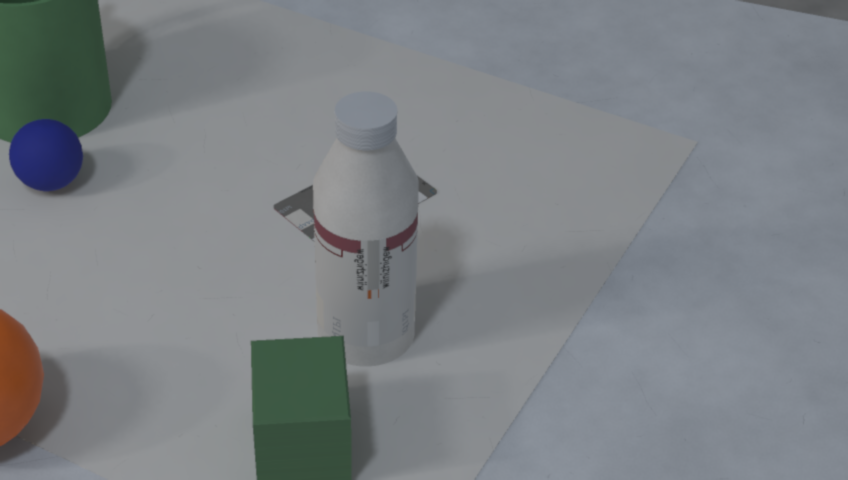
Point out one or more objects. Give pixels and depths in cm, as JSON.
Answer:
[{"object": "bottle", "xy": [366, 233], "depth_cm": 74.1}, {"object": "ball", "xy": [46, 155], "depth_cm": 87.6}]

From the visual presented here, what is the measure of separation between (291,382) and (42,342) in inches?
6.47

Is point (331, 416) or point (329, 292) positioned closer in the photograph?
point (331, 416)

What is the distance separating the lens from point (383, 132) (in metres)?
0.72

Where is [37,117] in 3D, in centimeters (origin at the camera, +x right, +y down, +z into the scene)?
(-23.6, -7.5, 92.4)

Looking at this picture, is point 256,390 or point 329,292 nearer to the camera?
point 256,390

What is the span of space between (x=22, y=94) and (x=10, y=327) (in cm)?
22.6

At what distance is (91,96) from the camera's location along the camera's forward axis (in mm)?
938

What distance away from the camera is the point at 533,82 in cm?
100.4

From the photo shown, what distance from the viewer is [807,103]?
99.4cm

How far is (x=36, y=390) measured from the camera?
0.74m

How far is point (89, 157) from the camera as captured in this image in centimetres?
93.1

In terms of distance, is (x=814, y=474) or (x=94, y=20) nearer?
(x=814, y=474)

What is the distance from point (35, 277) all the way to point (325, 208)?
0.20 meters

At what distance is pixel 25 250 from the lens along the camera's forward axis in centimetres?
86.5

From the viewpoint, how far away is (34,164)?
2.877 ft

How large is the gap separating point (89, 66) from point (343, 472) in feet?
1.09

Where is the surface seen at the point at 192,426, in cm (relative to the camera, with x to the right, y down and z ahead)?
(-11.7, 9.5, 76.8)
